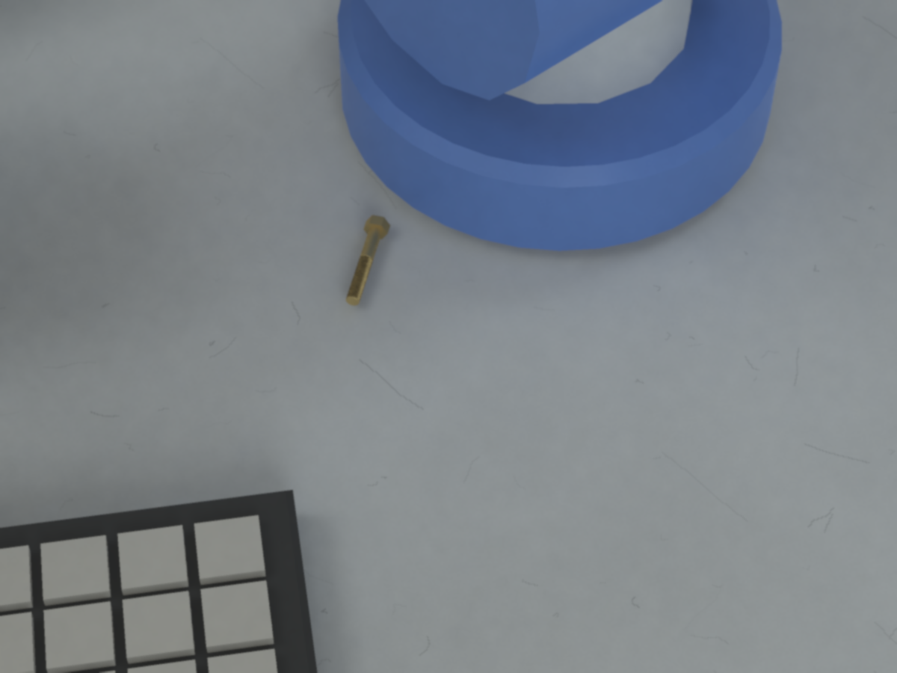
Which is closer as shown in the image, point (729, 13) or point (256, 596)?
point (256, 596)

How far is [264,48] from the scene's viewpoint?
2.120 feet

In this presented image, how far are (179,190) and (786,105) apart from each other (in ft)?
0.601

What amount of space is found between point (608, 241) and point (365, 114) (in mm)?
77

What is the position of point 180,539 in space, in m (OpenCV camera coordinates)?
(-0.066, 0.050, 0.520)

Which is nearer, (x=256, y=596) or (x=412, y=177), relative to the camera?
(x=256, y=596)

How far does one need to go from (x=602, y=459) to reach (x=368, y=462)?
62 millimetres

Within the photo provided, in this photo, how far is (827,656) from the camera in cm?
52.0

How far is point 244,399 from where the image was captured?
567 mm

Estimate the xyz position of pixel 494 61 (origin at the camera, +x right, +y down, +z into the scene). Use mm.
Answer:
(12, -71, 540)

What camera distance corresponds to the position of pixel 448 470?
55.3 cm

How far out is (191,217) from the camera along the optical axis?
1.986ft

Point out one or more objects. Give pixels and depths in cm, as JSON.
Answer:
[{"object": "bolt", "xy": [366, 258], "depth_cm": 59.0}]

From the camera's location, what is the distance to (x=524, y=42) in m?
0.523

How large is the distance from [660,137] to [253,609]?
0.572 feet

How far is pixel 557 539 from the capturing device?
54.0 cm

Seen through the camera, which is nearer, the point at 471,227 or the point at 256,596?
the point at 256,596

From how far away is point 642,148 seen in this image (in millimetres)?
575
